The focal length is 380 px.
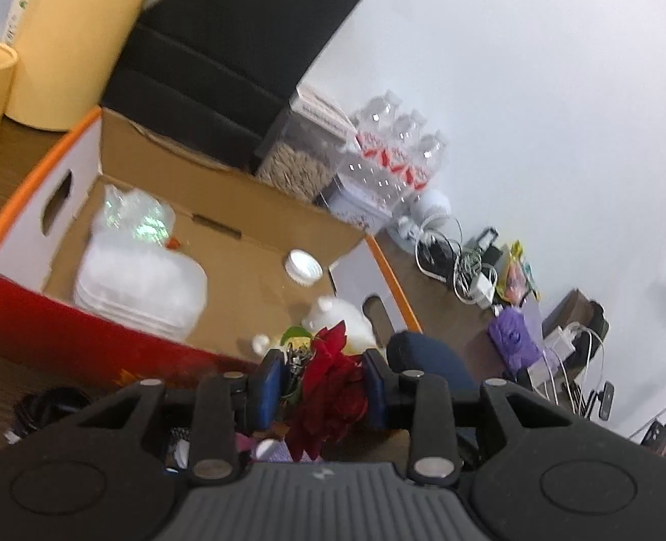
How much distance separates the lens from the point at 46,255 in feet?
0.658

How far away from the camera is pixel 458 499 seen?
52mm

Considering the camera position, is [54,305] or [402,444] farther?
[402,444]

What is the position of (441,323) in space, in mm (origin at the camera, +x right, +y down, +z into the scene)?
(173, 84, 585)

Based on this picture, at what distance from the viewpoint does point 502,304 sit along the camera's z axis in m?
0.839

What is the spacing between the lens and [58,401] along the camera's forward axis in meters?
0.149

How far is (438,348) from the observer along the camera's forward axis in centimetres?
23.3

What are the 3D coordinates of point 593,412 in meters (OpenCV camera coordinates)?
(0.627, 0.343, 0.707)

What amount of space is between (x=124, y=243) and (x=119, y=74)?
392 millimetres

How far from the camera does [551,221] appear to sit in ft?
2.837

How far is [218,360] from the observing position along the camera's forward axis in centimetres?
17.9

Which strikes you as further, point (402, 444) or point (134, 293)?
point (402, 444)

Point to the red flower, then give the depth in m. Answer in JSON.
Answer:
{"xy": [328, 383], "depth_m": 0.132}

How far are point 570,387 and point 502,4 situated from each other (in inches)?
33.53

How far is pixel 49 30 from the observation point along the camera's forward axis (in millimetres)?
235

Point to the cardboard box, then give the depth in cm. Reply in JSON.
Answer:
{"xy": [23, 297], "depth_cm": 12.6}

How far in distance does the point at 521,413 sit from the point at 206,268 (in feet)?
0.978

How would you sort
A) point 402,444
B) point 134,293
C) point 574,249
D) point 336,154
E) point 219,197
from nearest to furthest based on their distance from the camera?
1. point 134,293
2. point 402,444
3. point 219,197
4. point 336,154
5. point 574,249

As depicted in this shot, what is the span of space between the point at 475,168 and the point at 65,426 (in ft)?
2.622
